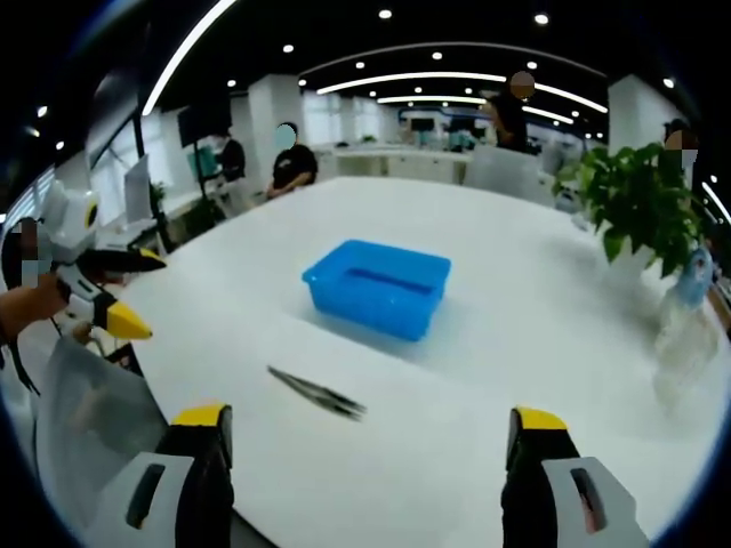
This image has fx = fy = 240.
From the viewpoint of this photo, the spot at pixel (414, 478) is 15.0 cm away.
Of the spot at pixel (383, 169) and the spot at pixel (256, 317), the one in front from the camera's view is the spot at pixel (256, 317).
The spot at pixel (426, 203) sits 70.5 cm from the camera.
The depth at the spot at pixel (408, 291) is 34.8 cm.
The distance from the spot at pixel (194, 275) to the spot at pixel (426, 203) is 67.1 cm.
